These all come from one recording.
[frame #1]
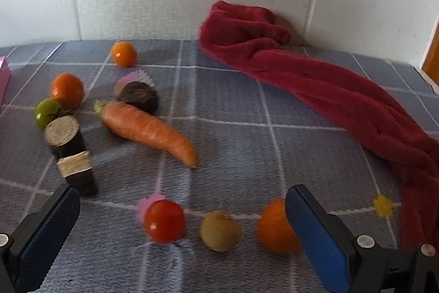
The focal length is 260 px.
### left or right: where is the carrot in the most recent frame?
left

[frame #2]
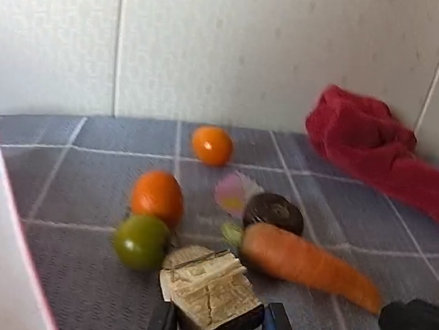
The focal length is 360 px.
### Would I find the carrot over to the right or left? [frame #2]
right

